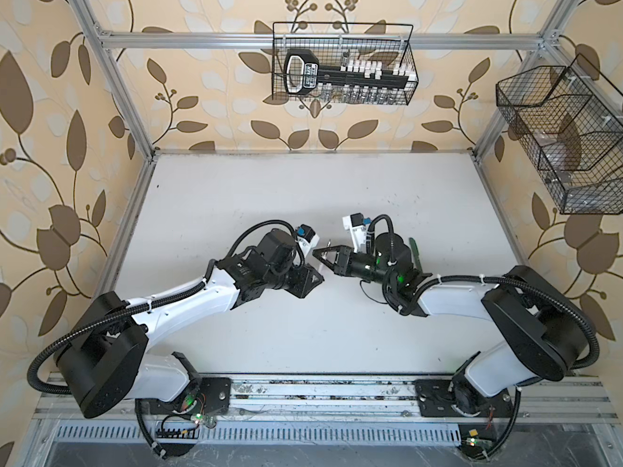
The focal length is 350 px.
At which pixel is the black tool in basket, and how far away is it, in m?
(303, 75), 0.854 m
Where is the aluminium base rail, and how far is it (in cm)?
(266, 410), 73.8 cm
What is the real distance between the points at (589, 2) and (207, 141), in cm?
111.8
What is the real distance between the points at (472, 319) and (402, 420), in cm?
32.8
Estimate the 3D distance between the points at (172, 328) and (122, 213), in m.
0.748
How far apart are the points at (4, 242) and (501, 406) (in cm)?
105.8
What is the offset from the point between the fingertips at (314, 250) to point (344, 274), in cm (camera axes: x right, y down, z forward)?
6.0, 3.6, -8.5
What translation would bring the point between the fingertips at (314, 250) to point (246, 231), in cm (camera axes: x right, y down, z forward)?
-15.6, -5.4, -6.2
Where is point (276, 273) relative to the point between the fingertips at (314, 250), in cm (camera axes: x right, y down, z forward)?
-8.4, 1.5, -16.6
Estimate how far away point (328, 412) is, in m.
0.743
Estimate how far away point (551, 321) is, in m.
0.471
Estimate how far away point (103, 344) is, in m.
0.472
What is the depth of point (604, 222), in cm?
78.1
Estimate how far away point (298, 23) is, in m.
0.911
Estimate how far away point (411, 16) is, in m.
0.893
